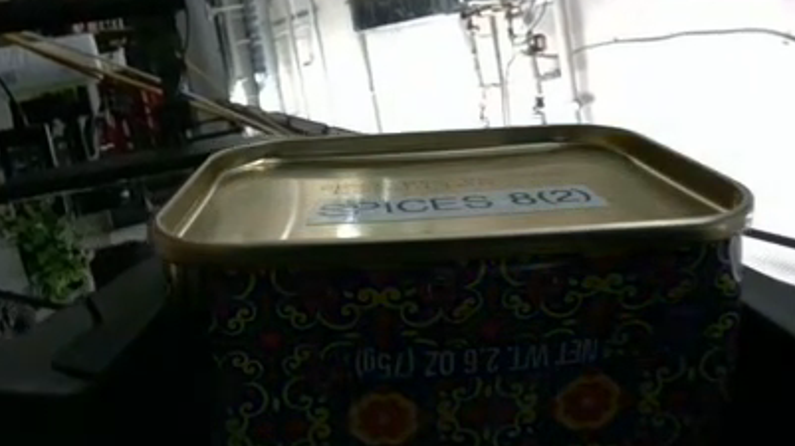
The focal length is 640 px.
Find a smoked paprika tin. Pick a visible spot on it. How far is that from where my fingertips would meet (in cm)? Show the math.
Where the fingertips would meet: pixel (434, 243), depth ≈ 11.0 cm
Smoked paprika tin: pixel (458, 290), depth ≈ 6.7 cm
Forward = object depth - fingertip depth = 6.7 - 11.0 = -4.3 cm
Right of the fingertips ≈ -0.1 cm
Down from the fingertips ≈ -0.2 cm
Total distance = √(forward² + right² + down²) = √((-4.3)² + (-0.1)² + (-0.2)²) = 4.3 cm
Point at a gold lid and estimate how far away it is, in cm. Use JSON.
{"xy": [361, 201], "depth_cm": 8.2}
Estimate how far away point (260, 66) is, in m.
6.12
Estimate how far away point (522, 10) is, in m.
3.04
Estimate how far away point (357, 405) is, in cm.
6.8
